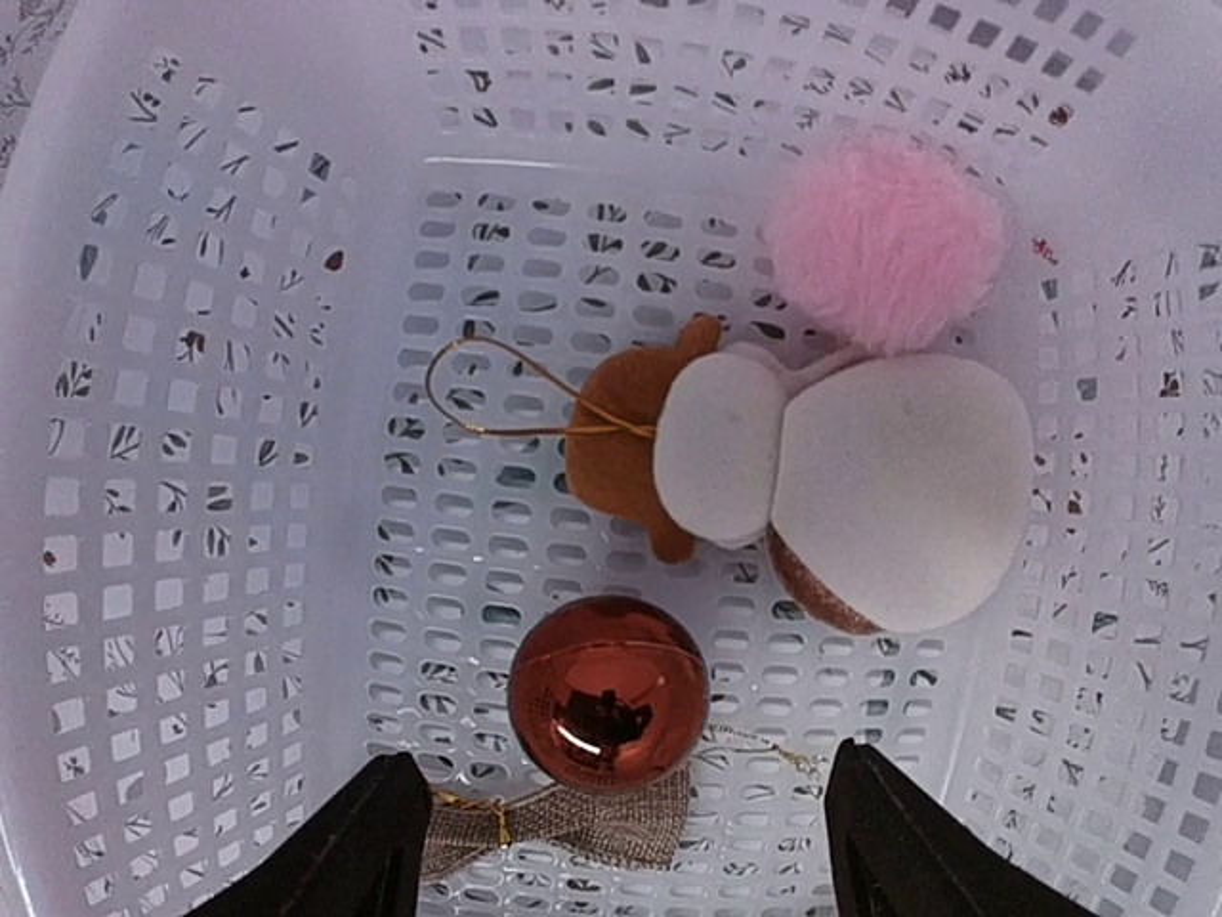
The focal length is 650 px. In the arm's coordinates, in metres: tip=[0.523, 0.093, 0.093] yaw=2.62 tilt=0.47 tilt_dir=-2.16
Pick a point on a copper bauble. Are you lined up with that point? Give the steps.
Copper bauble: at (608, 679)
Going straight down, the gripper lands at: (614, 699)
Error right in the image ~ -0.002 m
Error up in the image ~ 0.005 m
Image right, in the arm's axes = (cos(yaw), sin(yaw)) = (cos(2.62), sin(2.62)) = (-0.867, 0.498)
Image up, in the arm's axes = (-sin(yaw), cos(yaw)) = (-0.498, -0.867)
Move = error right * image right + error up * image up = -0.002 * (-0.867, 0.498) + 0.005 * (-0.498, -0.867) = (-0.001, -0.005) m
Target = tip + move = (0.523, 0.093) + (-0.001, -0.005) = (0.522, 0.088) m
Length of the move = sqrt((-0.001)**2 + (-0.005)**2) = 0.005 m
Lined up (within 0.02 m)? 0.005 < 0.02, so yes
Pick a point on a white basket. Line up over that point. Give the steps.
White basket: at (291, 577)
Going straight down, the gripper lands at: (614, 699)
Error right in the image ~ -0.084 m
Error up in the image ~ 0.023 m
Image right, in the arm's axes = (cos(yaw), sin(yaw)) = (cos(2.62), sin(2.62)) = (-0.867, 0.498)
Image up, in the arm's axes = (-sin(yaw), cos(yaw)) = (-0.498, -0.867)
Move = error right * image right + error up * image up = -0.084 * (-0.867, 0.498) + 0.023 * (-0.498, -0.867) = (0.061, -0.062) m
Target = tip + move = (0.523, 0.093) + (0.061, -0.062) = (0.584, 0.031) m
Length of the move = sqrt(0.061**2 + (-0.062)**2) = 0.087 m
Lined up before the move (within 0.02 m)? 0.087 >= 0.02, so no
